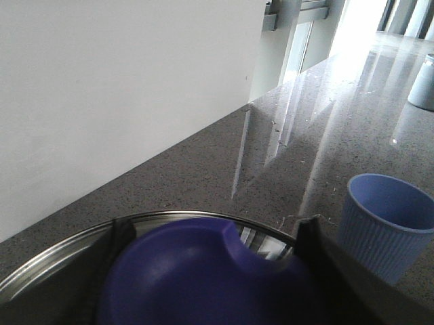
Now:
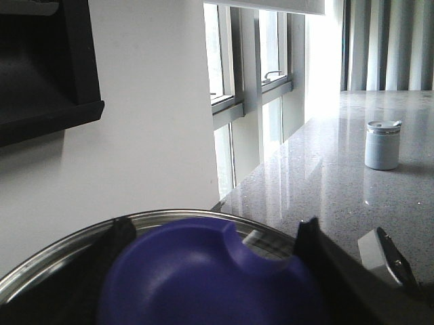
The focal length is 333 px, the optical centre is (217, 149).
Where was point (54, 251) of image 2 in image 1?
moved
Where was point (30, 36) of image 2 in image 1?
out of view
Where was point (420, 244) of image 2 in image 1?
out of view
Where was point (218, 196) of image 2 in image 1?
[248, 96]
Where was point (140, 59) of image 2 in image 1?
out of view
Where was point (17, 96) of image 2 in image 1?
out of view
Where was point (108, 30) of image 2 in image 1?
out of view
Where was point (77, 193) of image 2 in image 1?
[116, 25]
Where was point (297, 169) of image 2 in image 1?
[333, 91]
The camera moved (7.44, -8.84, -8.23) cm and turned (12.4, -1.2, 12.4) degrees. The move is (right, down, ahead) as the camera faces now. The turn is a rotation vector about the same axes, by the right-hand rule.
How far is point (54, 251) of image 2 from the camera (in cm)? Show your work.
Same point in image 1: it moved, so can't triangulate
Estimated depth ≈ 15.4 cm
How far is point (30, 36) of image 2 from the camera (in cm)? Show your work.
Same point in image 1: out of view, so can't triangulate
Estimated depth ≈ 35.4 cm
